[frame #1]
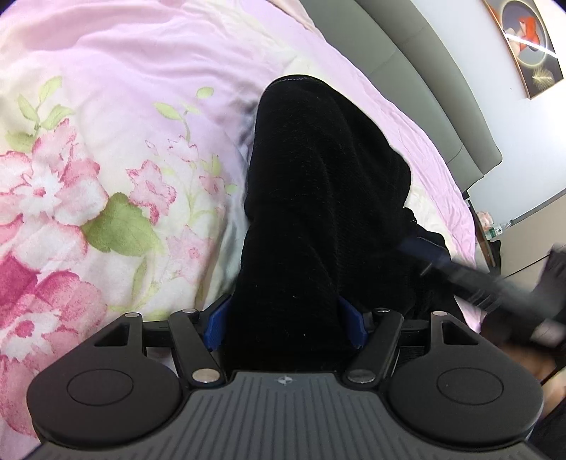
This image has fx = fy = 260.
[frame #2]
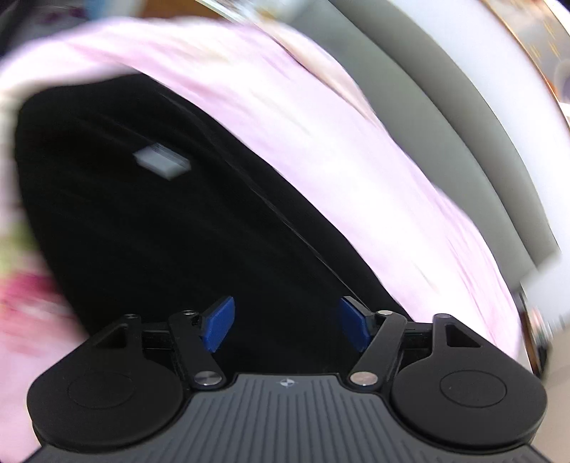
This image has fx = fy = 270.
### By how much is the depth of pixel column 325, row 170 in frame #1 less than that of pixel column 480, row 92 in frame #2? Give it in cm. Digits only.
79.1

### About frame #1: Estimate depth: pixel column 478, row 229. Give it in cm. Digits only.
131.2

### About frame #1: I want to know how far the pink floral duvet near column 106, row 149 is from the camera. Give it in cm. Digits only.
11.4

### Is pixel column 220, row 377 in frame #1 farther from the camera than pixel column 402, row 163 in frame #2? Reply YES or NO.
NO

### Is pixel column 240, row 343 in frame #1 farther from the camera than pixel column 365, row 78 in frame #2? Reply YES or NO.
NO

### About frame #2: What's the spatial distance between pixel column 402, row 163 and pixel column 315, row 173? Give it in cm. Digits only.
52.7

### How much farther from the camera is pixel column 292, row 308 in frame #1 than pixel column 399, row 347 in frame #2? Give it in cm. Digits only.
3.7

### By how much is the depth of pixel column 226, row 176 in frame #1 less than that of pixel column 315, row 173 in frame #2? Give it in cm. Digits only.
30.5

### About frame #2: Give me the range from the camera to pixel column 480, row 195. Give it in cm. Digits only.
103.5

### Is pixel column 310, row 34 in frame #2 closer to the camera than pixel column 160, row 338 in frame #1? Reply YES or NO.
NO

